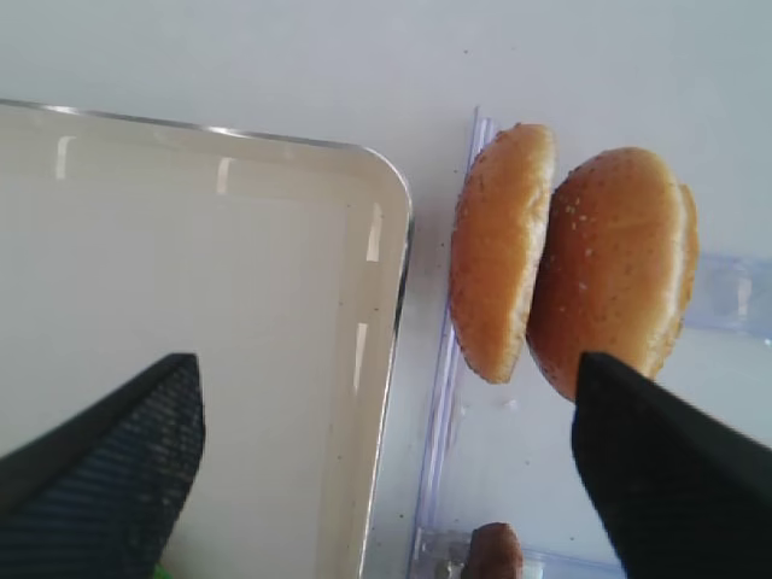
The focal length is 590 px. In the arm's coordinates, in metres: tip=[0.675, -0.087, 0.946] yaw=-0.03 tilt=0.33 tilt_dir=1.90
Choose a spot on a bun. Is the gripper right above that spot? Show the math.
Bun: at (497, 241)
Spot straight below the gripper: (424, 303)
Gap right in the image: about 0.026 m
Gap up in the image: about 0.031 m
Image right, in the arm's axes = (cos(yaw), sin(yaw)) = (cos(-0.03), sin(-0.03)) = (1.000, -0.030)
Image up, in the arm's axes = (-sin(yaw), cos(yaw)) = (0.030, 1.000)
Move = gap right * image right + gap up * image up = 0.026 * (1.000, -0.030) + 0.031 * (0.030, 1.000) = (0.027, 0.030) m
Goal = tip + move = (0.675, -0.087) + (0.027, 0.030) = (0.702, -0.057) m
Distance to move = sqrt(0.027^2 + 0.030^2) = 0.040 m
Lined up (within 0.02 m)? 0.040 >= 0.02, so no
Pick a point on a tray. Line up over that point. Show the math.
Tray: at (245, 250)
Spot straight below the gripper: (424, 303)
Gap right in the image: about -0.084 m
Gap up in the image: about 0.023 m
Image right, in the arm's axes = (cos(yaw), sin(yaw)) = (cos(-0.03), sin(-0.03)) = (1.000, -0.030)
Image up, in the arm's axes = (-sin(yaw), cos(yaw)) = (0.030, 1.000)
Move = gap right * image right + gap up * image up = -0.084 * (1.000, -0.030) + 0.023 * (0.030, 1.000) = (-0.083, 0.026) m
Goal = tip + move = (0.675, -0.087) + (-0.083, 0.026) = (0.592, -0.061) m
Distance to move = sqrt((-0.083)^2 + 0.026^2) = 0.087 m
Lined up to begin with (within 0.02 m)? 0.087 >= 0.02, so no
